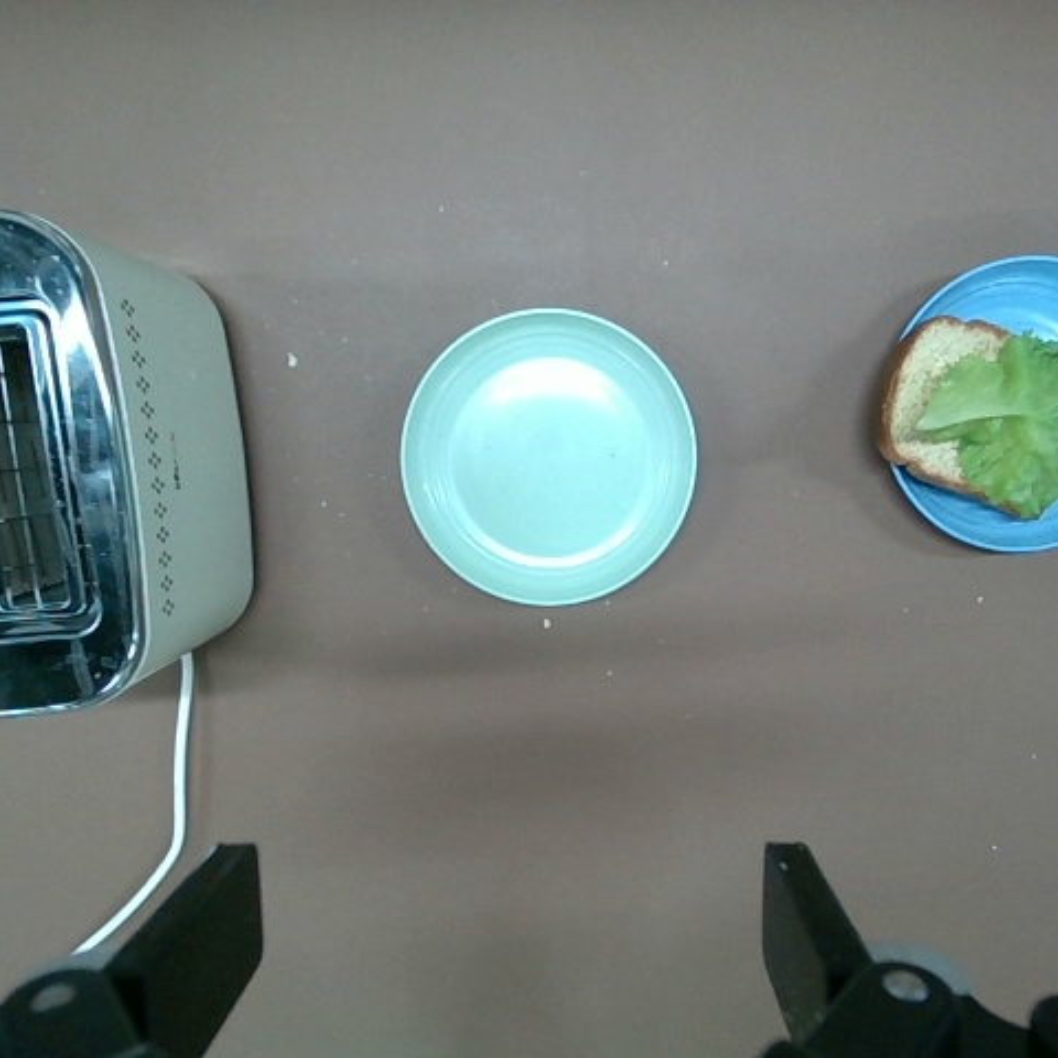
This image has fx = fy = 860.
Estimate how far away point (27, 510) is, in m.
0.429
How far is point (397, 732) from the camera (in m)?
0.620
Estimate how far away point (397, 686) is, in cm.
61.5
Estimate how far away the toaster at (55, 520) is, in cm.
42.4
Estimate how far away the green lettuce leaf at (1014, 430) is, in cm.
54.2
